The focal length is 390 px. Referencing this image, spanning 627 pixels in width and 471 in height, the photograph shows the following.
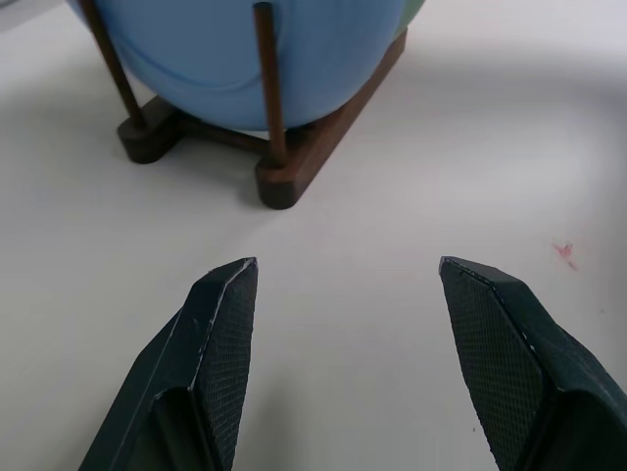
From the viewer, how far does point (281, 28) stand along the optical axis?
0.497 ft

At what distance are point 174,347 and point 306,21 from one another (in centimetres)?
13.4

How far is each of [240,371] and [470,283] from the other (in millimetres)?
54

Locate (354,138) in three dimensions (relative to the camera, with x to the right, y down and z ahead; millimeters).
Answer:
(26, -64, 250)

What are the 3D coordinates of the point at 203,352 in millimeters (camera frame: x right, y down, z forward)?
(-18, 19, 64)

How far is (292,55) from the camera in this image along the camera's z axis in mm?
161

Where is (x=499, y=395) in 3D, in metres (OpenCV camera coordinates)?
(0.035, 0.030, 0.072)

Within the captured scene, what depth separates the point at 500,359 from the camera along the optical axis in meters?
0.071

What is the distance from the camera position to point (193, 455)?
64mm

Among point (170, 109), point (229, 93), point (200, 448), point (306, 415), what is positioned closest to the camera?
point (200, 448)

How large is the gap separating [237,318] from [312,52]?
121mm

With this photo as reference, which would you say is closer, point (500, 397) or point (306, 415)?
point (500, 397)

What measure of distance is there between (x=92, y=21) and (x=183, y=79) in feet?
0.156

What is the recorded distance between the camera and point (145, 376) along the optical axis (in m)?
0.062

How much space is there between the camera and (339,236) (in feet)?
0.653

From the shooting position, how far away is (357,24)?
0.151m

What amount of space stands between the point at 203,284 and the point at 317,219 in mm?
132

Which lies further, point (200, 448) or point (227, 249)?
point (227, 249)

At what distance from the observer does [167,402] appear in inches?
2.32

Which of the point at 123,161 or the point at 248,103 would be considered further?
the point at 123,161

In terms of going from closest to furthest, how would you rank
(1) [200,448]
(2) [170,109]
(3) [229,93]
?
(1) [200,448] < (3) [229,93] < (2) [170,109]

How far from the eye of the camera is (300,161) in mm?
206

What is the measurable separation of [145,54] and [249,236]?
0.106 metres
